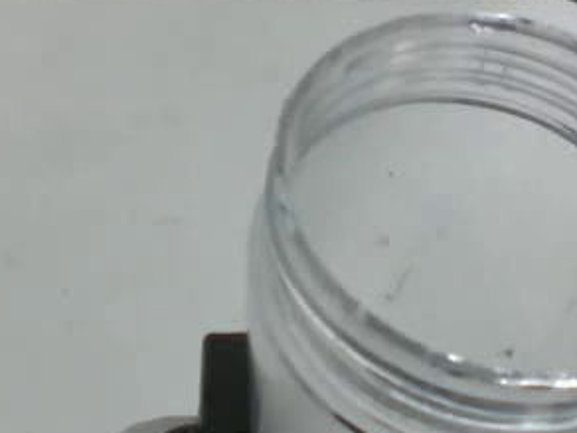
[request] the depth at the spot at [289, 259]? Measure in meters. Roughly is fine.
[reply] Its depth is about 0.16 meters.
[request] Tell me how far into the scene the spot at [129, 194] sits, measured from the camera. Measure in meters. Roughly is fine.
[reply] Roughly 0.65 meters from the viewpoint.
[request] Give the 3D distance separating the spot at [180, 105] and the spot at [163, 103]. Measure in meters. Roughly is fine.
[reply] About 0.01 meters.
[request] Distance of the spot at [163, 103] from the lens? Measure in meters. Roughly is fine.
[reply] Approximately 0.71 meters.
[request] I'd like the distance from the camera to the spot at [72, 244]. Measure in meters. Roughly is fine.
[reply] The depth is 0.63 meters.
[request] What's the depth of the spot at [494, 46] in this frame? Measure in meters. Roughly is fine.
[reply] Around 0.18 meters.
